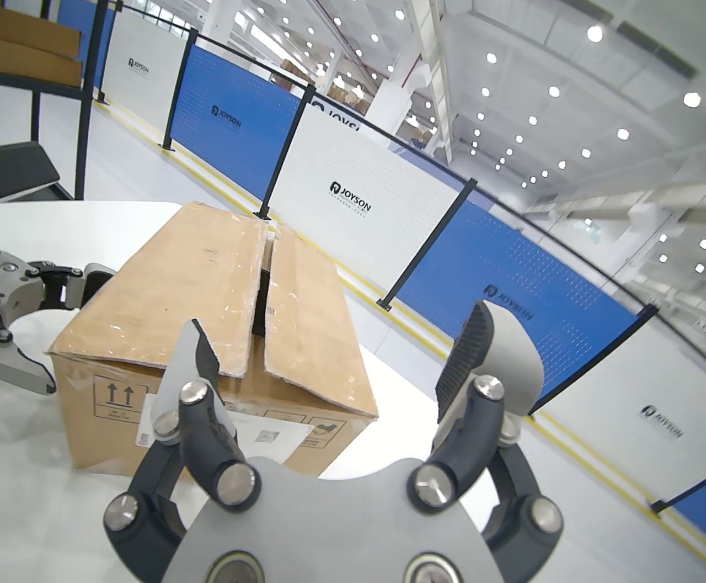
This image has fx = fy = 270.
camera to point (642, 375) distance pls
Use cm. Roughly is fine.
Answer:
About 178cm
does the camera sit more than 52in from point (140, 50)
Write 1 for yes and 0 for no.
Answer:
1
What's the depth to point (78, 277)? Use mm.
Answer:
About 237mm
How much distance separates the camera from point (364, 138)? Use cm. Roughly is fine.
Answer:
About 212cm
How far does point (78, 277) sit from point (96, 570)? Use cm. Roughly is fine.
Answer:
About 25cm
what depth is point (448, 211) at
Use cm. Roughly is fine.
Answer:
About 205cm
